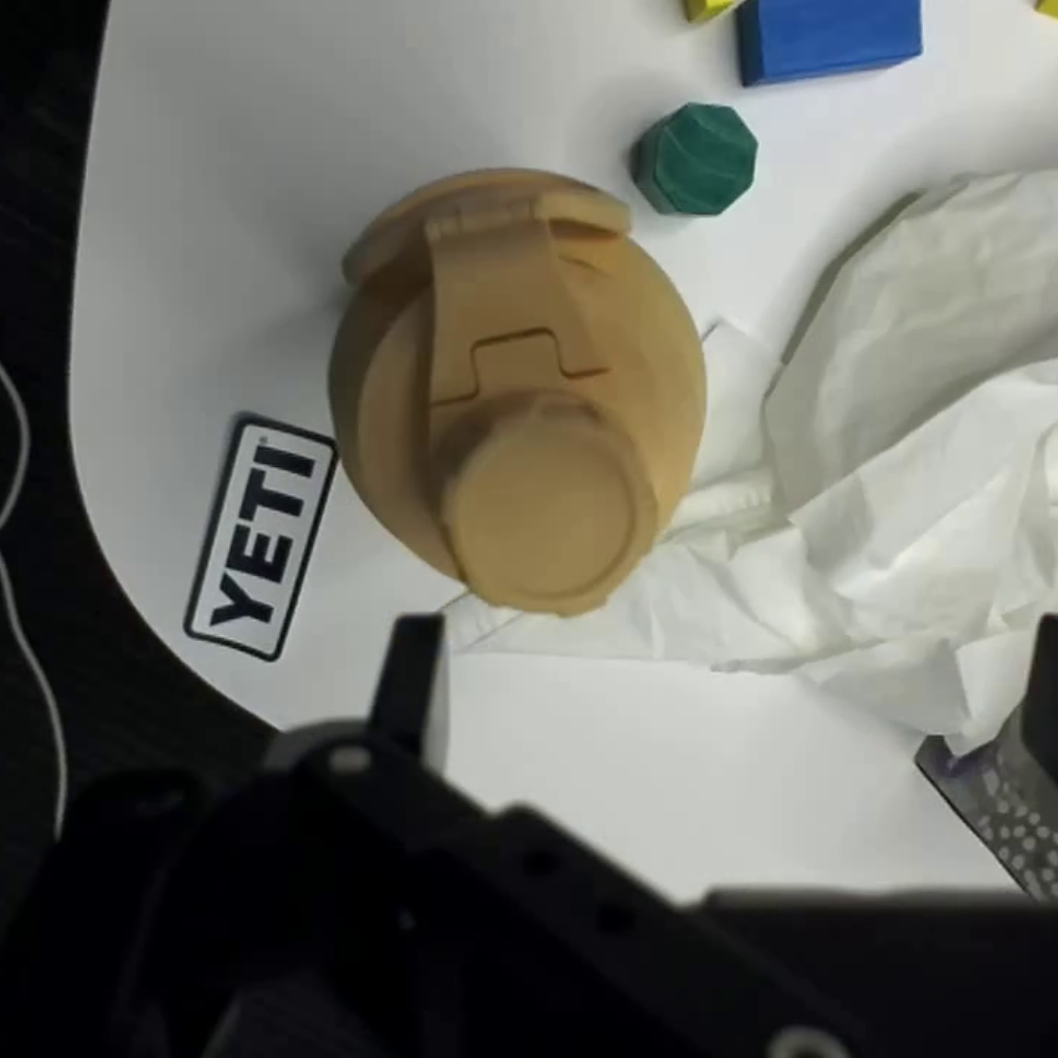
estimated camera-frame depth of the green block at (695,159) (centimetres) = 40.6
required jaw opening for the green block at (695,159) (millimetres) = 46
